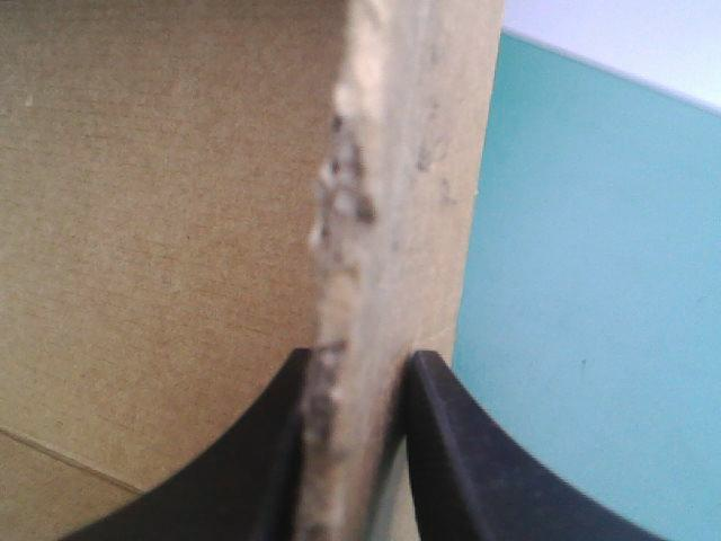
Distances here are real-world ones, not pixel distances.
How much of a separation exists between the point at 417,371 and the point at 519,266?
1.041ft

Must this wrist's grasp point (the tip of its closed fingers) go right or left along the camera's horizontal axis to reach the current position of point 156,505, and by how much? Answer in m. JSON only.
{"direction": "left", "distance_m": 0.025}

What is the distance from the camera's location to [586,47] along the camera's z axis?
0.46m

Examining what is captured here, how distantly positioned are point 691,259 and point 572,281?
0.08 meters

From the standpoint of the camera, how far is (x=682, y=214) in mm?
404

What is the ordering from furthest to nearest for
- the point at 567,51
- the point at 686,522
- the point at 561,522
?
the point at 567,51, the point at 686,522, the point at 561,522

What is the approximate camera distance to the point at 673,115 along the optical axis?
0.43m

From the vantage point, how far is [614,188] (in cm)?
41.9

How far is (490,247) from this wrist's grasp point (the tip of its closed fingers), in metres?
0.31

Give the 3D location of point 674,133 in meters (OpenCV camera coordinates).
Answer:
(0.239, -0.084, 0.427)

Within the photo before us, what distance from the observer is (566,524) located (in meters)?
0.06

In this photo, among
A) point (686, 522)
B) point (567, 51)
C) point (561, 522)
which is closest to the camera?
point (561, 522)

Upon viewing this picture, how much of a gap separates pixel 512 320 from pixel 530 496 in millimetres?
337

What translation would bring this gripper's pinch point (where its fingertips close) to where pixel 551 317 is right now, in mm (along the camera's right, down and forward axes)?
(133, 19, 269)

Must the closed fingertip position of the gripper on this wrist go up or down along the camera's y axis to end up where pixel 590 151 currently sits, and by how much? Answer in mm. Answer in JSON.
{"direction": "up", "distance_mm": 104}

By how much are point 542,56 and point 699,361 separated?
0.871 feet

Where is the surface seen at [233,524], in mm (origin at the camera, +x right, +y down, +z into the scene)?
(-14, 30, 61)

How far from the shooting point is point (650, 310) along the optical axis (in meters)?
0.38

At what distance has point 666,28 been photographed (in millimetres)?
455

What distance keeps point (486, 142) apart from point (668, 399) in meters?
0.23

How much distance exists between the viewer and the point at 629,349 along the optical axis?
1.235ft

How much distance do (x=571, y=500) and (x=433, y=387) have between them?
35 mm

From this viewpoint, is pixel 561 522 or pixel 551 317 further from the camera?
pixel 551 317

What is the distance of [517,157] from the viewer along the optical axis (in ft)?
1.45

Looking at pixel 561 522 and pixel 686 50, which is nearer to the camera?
pixel 561 522

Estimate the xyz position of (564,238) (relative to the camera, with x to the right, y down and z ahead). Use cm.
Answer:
(15.1, -0.4, 41.0)

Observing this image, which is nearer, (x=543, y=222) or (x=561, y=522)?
(x=561, y=522)
